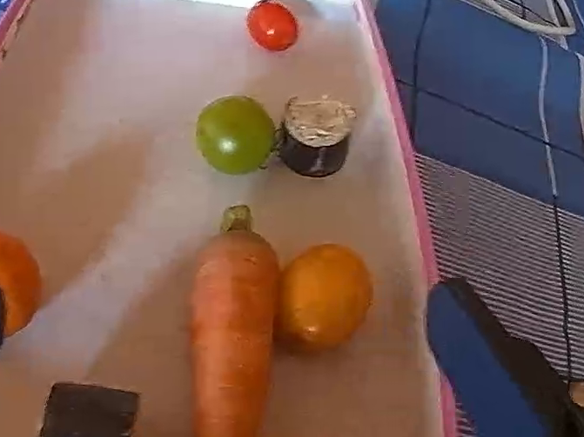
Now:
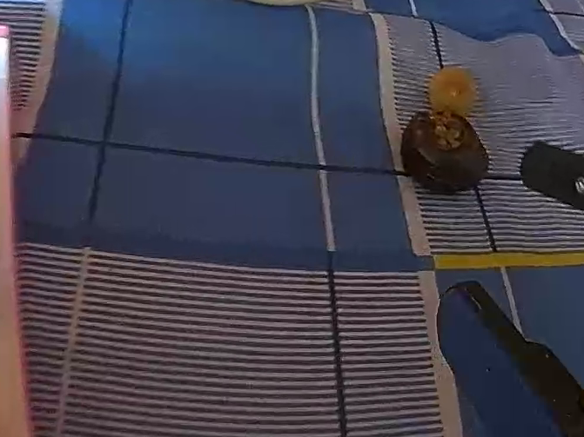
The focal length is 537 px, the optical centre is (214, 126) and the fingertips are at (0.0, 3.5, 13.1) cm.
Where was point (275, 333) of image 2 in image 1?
[526, 233]
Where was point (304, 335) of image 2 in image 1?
[542, 240]
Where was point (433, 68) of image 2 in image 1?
out of view
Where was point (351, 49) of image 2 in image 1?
[565, 71]
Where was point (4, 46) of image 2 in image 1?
out of view
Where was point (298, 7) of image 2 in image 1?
[533, 33]
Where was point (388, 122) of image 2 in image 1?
out of view
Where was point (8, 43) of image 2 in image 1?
out of view
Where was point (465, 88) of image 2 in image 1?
out of view
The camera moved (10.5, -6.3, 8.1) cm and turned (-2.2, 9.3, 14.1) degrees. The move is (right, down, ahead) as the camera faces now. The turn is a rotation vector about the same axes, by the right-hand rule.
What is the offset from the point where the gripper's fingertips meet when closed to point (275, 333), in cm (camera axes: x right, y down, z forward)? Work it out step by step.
Same point in image 1: (526, 233)
Lens distortion: significant, but it mostly cancels in the depth
Without the rotation = (526, 233) rotated by (2.2, -9.3, -14.1) degrees = (431, 142)
Parallax in y = 142 - 333 = -191 px
Pixels from centre = 142 - 126 = 16 px
Depth = (focal length * move down - pixels from centre * move ahead) / parallax = (537 * (-6.3) - 16 * 8.1) / (-191) = (-3383.1 - 129.6) / (-191) = -3512.7 / (-191) = 18.4 cm
Right of the camera ~ 2.2 cm
Down from the camera ~ 7.5 cm
Offset = (right, down, depth) - fingertips = (2.2, 7.5, 18.4) - (0.0, 3.5, 13.1) = (2.2, 4.0, 5.3) cm
Would the fingertips close on that exact spot? no
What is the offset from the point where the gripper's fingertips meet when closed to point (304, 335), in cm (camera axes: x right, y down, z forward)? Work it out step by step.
Same point in image 1: (542, 240)
Lens distortion: significant, but it mostly cancels in the depth
Without the rotation = (542, 240) rotated by (2.2, -9.3, -14.1) degrees = (445, 145)
Parallax in y = 145 - 335 = -190 px
Pixels from centre = 145 - 126 = 19 px
Depth = (focal length * move down - pixels from centre * move ahead) / parallax = (537 * (-6.3) - 19 * 8.1) / (-190) = (-3383.1 - 153.9) / (-190) = -3537 / (-190) = 18.6 cm
Right of the camera ~ 3.3 cm
Down from the camera ~ 7.8 cm
Offset = (right, down, depth) - fingertips = (3.3, 7.8, 18.6) - (0.0, 3.5, 13.1) = (3.3, 4.3, 5.5) cm
Would the fingertips close on that exact spot? no
